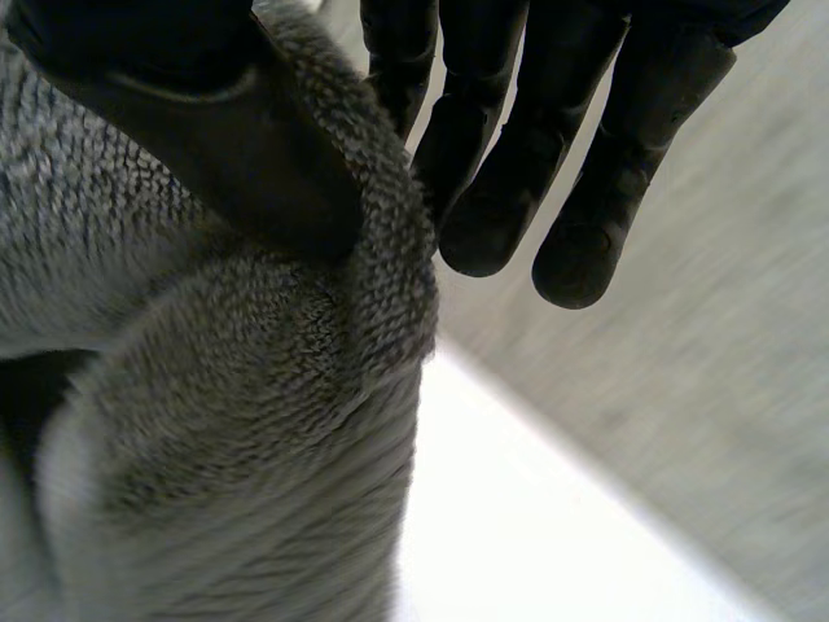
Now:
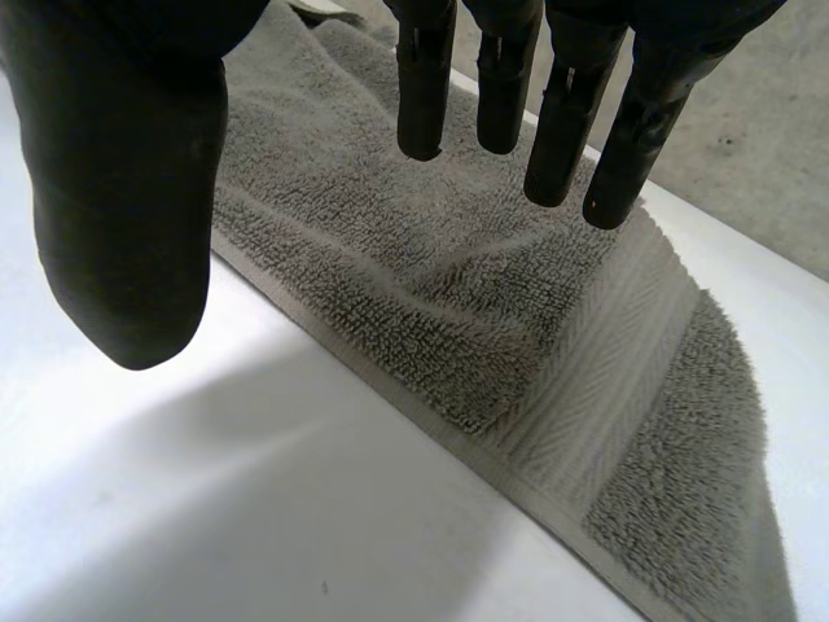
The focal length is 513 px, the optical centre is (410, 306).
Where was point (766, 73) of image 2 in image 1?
[644, 367]
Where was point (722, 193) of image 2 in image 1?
[611, 459]
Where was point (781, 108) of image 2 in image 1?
[657, 398]
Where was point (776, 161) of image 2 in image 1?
[654, 441]
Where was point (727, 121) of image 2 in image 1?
[615, 398]
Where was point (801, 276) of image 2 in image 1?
[675, 554]
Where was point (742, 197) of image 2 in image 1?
[628, 466]
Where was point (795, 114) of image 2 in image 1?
[668, 406]
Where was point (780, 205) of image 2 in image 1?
[658, 480]
